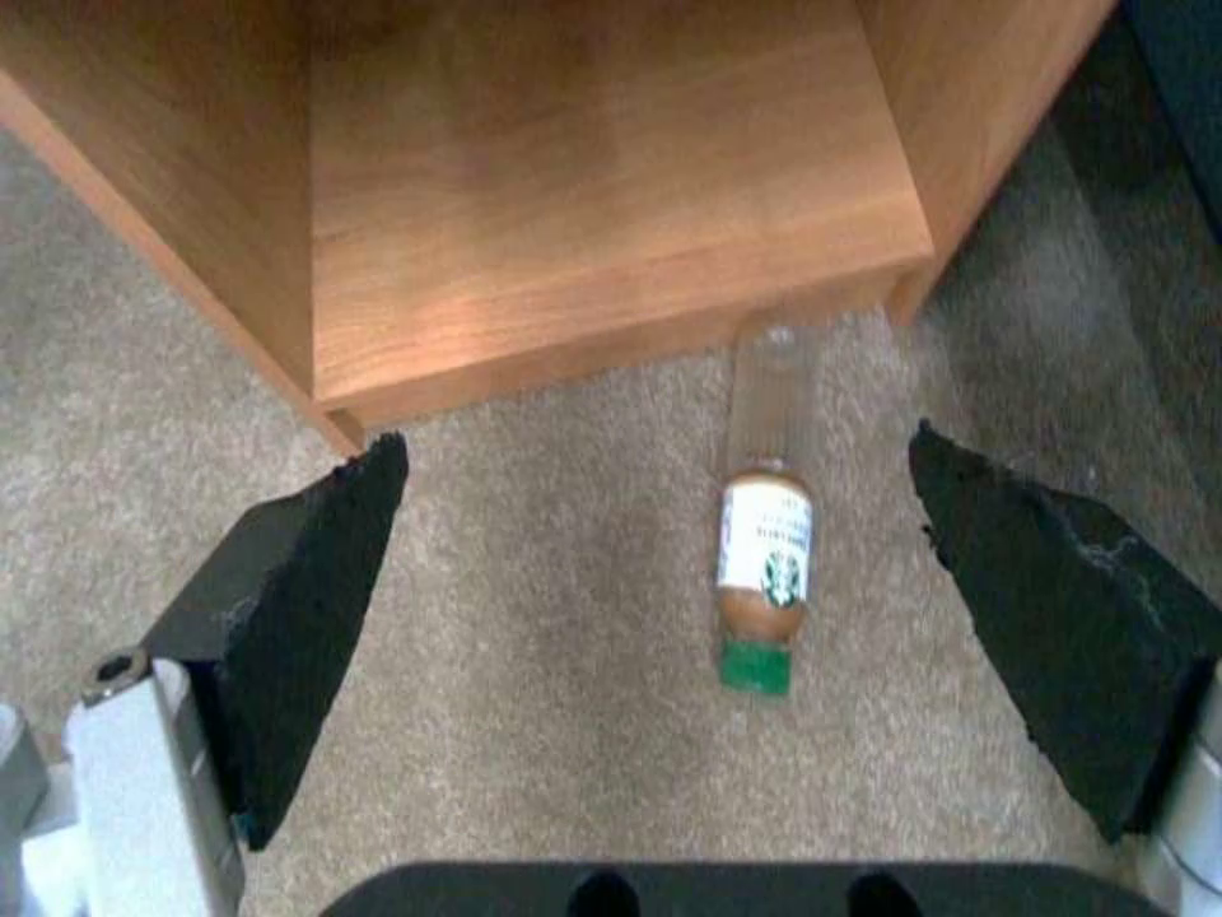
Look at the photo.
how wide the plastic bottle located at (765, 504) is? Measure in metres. The width across the plastic bottle located at (765, 504) works out to 0.051m.
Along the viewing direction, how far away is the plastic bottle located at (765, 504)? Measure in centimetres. The distance between the lens and the plastic bottle located at (765, 504) is 36.0cm.
